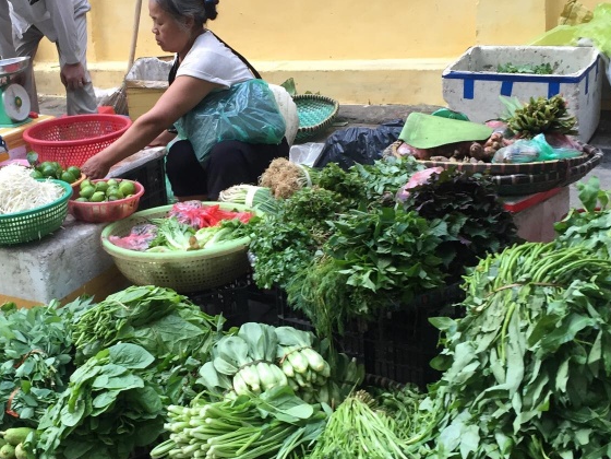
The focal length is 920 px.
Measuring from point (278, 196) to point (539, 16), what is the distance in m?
3.86

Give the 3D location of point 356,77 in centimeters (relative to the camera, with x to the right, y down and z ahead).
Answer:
(40, -123, 747)

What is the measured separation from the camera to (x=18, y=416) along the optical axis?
3.05m

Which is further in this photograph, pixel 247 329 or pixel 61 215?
pixel 61 215

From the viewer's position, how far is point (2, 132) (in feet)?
15.8

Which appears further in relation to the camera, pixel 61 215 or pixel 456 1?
pixel 456 1

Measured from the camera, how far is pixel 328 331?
305 centimetres

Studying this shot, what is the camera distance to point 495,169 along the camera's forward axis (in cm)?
351

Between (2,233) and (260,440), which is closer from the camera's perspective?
(260,440)

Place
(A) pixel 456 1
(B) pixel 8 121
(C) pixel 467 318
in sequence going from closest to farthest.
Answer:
(C) pixel 467 318
(B) pixel 8 121
(A) pixel 456 1

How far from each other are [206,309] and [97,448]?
0.99m

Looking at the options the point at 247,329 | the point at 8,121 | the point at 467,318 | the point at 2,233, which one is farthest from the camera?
the point at 8,121

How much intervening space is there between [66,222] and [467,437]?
230 centimetres

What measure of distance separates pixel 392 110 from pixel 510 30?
1051 mm

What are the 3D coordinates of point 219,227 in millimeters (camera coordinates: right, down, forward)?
(-353, -7, 3773)

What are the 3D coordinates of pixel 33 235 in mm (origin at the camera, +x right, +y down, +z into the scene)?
(-1142, 25, 3793)

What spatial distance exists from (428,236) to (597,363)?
825mm

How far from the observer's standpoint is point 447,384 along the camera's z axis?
2584 millimetres

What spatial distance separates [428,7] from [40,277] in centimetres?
444

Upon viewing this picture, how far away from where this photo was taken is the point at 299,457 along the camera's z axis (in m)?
2.67

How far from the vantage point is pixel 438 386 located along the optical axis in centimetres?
266

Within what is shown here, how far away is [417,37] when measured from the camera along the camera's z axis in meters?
7.33

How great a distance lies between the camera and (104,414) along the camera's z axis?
2.85 metres
